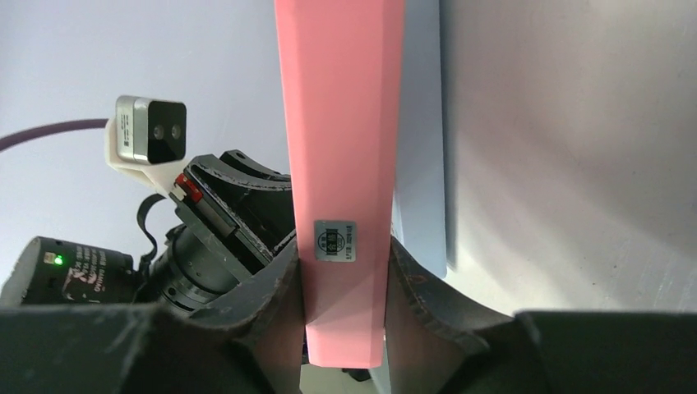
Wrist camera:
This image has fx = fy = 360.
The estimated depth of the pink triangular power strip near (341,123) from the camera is 0.096 meters.
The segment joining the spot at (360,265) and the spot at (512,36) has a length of 0.094 meters.
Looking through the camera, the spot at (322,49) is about 0.088 meters away.
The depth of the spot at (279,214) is 0.221 meters.
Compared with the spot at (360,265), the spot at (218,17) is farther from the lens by 0.389 meters.
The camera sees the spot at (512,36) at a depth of 0.121 meters.
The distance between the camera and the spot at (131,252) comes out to 0.619 meters.
